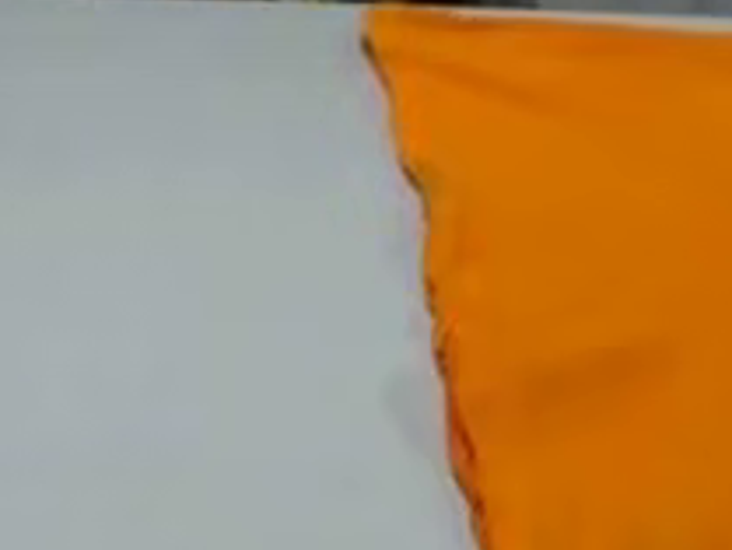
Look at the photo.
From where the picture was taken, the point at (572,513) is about 272 mm away.
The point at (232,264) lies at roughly 388 mm from the camera.
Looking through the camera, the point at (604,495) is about 279 mm away.
